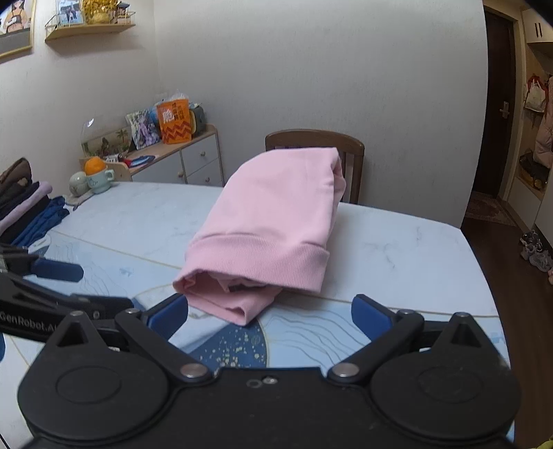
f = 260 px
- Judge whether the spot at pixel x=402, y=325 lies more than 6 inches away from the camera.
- No.
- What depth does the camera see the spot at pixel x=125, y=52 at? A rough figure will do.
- Around 33 inches.
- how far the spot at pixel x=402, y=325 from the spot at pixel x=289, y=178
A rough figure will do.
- Around 12 inches.
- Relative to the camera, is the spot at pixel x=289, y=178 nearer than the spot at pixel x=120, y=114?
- Yes.
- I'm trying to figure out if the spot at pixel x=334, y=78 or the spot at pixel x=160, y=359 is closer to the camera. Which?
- The spot at pixel x=160, y=359.
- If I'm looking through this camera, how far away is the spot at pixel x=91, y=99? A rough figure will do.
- Around 31 inches.
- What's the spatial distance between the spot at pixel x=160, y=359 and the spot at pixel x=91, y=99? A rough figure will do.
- Around 48 inches.
